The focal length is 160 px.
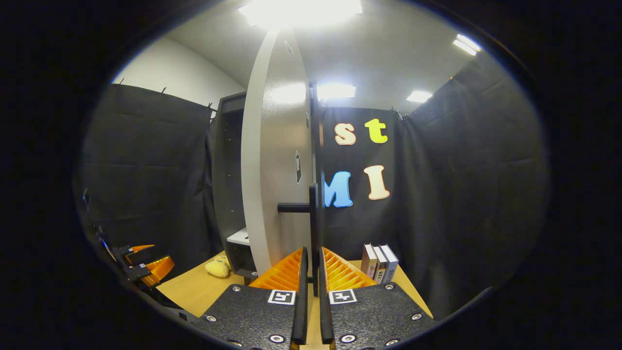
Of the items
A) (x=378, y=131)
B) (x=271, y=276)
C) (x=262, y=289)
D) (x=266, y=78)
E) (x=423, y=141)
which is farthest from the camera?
(x=378, y=131)

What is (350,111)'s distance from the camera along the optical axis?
129.8 cm

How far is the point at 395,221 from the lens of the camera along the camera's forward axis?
41.13 inches

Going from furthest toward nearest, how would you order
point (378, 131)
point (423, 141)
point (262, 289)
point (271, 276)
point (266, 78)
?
1. point (378, 131)
2. point (423, 141)
3. point (266, 78)
4. point (271, 276)
5. point (262, 289)

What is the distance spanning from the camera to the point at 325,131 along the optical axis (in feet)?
4.14

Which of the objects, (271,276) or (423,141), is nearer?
(271,276)

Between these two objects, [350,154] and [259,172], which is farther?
[350,154]

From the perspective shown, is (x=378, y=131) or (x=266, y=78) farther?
(x=378, y=131)

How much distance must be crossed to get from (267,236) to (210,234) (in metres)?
1.17

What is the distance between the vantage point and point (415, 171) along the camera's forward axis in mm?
1007

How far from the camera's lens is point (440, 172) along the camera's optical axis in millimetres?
733

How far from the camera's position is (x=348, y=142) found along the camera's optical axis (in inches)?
48.38

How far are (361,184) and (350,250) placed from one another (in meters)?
0.58

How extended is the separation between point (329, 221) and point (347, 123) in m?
0.95

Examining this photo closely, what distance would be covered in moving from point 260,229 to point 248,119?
4.10 inches

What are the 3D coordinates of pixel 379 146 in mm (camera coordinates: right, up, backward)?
(573, 314, -1200)

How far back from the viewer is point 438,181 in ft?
2.44

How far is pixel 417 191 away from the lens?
0.95 metres

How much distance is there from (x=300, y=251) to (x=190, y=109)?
1443 millimetres

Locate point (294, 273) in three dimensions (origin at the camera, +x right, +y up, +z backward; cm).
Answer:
(-1.3, -7.8, -9.3)

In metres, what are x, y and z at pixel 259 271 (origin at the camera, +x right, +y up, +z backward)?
(-0.049, -0.100, -0.117)

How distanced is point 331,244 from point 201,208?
102.2 cm

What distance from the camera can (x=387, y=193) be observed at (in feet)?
3.60
